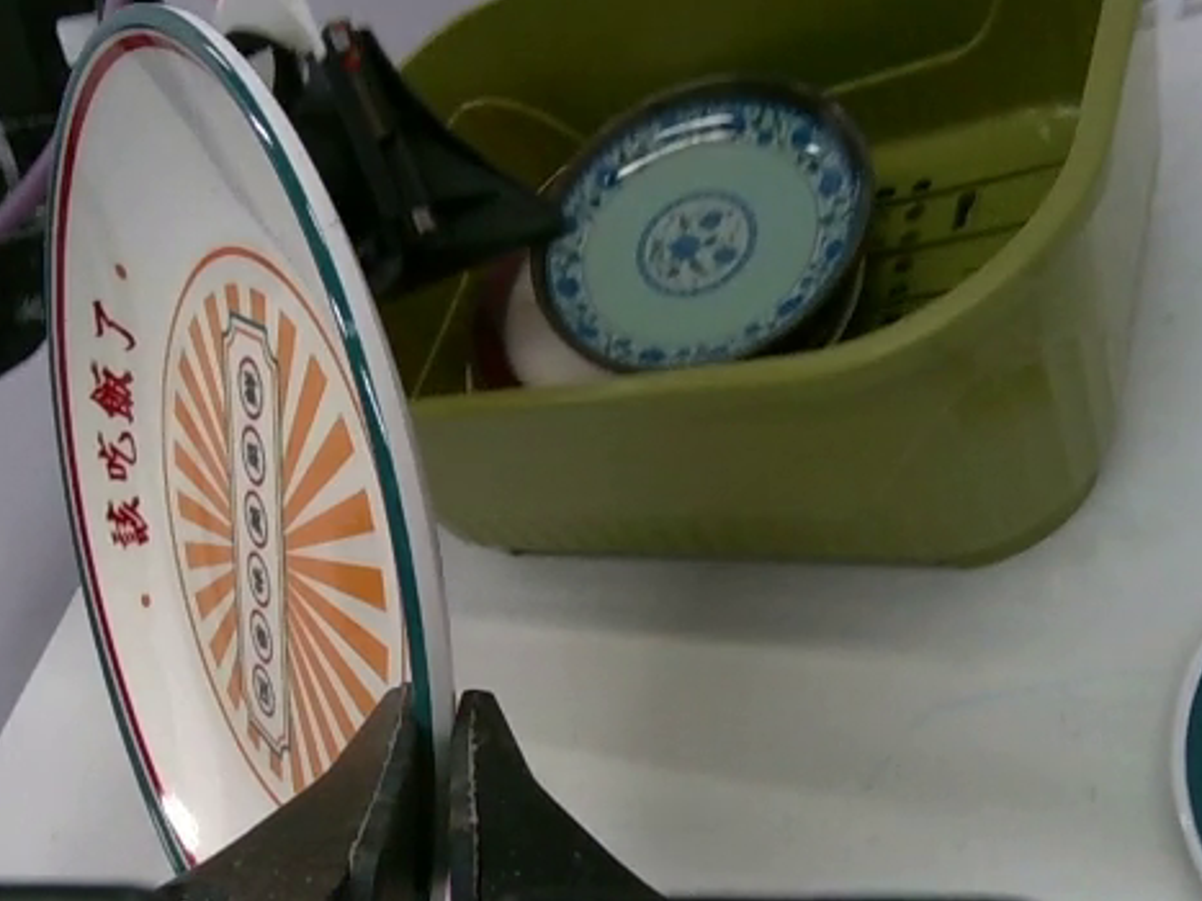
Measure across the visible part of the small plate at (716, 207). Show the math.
True size: about 14.8 cm
Edge pixels: (550, 246), (871, 200)
Apparent size = sqrt((871 - 550)^2 + (246 - 200)^2) = 324 px
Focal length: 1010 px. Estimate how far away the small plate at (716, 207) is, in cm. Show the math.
Distance = focal length * true size / apparent size = 1010 * 14.8 / 324 = 46.1 cm
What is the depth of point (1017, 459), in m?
0.337
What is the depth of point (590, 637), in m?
0.510
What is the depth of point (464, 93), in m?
0.568
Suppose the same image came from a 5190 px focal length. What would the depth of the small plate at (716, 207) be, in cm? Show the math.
Distance = focal length * true size / apparent size = 5190 * 14.8 / 324 = 237.1 cm
